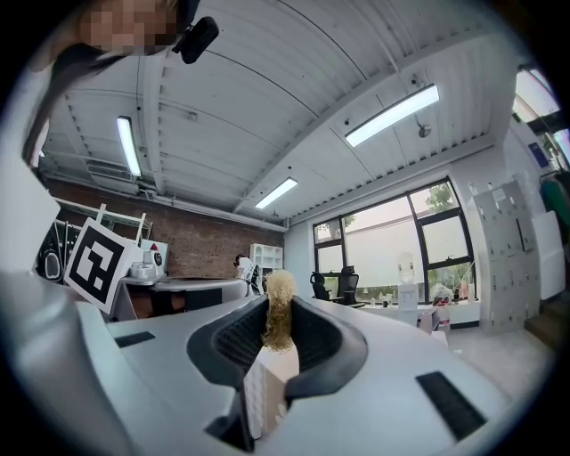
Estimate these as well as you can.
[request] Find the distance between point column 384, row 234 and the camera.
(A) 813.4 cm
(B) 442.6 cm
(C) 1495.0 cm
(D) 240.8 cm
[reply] D
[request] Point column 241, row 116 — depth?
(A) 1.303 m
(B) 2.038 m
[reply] A
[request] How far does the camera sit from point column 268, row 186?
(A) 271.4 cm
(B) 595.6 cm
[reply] A
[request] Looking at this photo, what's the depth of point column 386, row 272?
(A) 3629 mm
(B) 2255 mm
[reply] B
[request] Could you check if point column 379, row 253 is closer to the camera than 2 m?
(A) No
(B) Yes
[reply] A
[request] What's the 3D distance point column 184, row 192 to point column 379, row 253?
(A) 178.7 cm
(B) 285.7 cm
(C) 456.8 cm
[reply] C
